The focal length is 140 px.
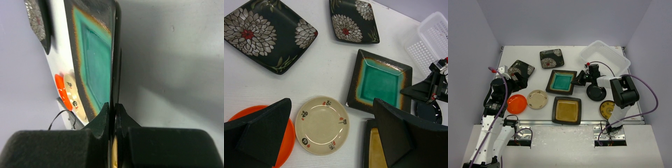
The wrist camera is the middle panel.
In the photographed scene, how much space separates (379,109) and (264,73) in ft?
1.050

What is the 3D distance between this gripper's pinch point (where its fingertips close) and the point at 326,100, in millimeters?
241

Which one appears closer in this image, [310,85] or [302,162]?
[302,162]

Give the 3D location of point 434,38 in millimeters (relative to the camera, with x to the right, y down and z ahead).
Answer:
(464, -226, 642)

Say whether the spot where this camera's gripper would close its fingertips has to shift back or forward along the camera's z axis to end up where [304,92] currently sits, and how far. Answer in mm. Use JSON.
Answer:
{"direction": "forward", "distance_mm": 230}

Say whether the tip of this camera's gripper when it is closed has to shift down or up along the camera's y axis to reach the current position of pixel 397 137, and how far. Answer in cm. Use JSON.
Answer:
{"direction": "down", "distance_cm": 1.8}

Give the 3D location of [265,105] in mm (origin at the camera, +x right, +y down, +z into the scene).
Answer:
(-170, 47, 322)

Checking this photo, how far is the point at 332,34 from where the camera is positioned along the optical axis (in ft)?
1.527

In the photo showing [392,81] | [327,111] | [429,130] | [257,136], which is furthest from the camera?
[392,81]

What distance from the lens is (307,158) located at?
1.114ft

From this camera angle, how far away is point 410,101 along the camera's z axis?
0.463 meters

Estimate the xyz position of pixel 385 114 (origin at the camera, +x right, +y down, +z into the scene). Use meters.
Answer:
(0.040, 0.023, 0.112)

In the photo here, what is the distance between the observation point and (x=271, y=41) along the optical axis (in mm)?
368

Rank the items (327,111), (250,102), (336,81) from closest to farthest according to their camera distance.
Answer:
(250,102), (327,111), (336,81)

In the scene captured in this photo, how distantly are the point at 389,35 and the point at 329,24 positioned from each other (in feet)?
0.901

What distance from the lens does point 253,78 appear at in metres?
0.337

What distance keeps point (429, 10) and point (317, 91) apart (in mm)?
664

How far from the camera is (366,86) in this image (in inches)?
17.69

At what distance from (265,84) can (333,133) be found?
0.223 m

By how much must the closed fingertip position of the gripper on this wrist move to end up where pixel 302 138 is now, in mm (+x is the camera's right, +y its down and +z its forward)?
(-79, 117, 190)

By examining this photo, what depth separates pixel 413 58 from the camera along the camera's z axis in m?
0.563

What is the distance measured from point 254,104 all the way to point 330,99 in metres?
0.193

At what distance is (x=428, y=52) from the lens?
1.632 ft

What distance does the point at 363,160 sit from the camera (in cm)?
38.0

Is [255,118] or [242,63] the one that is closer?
[255,118]

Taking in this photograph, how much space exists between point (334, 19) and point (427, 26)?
46.4 centimetres

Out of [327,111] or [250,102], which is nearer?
[250,102]
